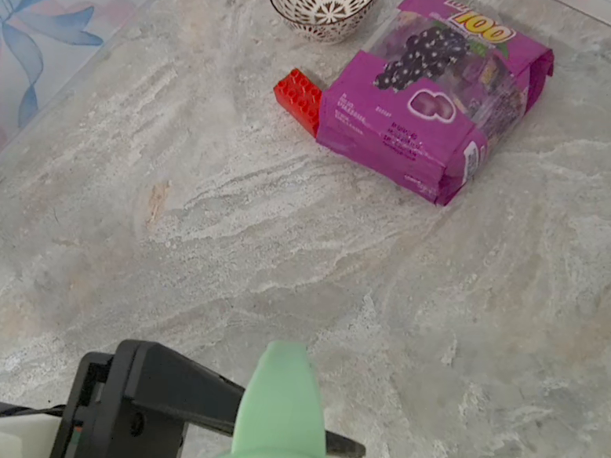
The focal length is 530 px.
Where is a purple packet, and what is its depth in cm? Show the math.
Pixel: (430, 92)
Opposite edges: (371, 41), (493, 146)
Apparent span = sqrt((493 - 371)^2 + (146 - 41)^2) = 161 px
Actual span ≈ 13.8 cm
Distance from the camera = focal length * actual span / apparent span = 530 * 13.8 / 161 = 45.4 cm
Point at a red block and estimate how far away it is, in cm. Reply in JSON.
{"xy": [300, 96], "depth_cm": 52.3}
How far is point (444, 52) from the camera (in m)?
0.438
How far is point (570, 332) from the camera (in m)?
0.419
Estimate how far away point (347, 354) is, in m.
0.451
